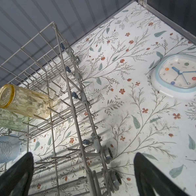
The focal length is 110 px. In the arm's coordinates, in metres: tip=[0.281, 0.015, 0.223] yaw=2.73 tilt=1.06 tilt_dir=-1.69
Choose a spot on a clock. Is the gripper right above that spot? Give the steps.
Clock: at (181, 76)
Spot straight below the gripper: (124, 159)
Gap right in the picture ~ 0.158 m
Gap up in the picture ~ 0.151 m
Picture right, in the arm's axes = (cos(yaw), sin(yaw)) = (cos(2.73), sin(2.73)) = (-0.916, 0.400)
Picture up, in the arm's axes = (-sin(yaw), cos(yaw)) = (-0.400, -0.916)
Move = gap right * picture right + gap up * picture up = 0.158 * (-0.916, 0.400) + 0.151 * (-0.400, -0.916) = (-0.205, -0.075) m
Target = tip + move = (0.281, 0.015) + (-0.205, -0.075) = (0.076, -0.060) m
Length of the move = sqrt((-0.205)**2 + (-0.075)**2) = 0.218 m
Lined up (within 0.02 m)? 0.218 >= 0.02, so no
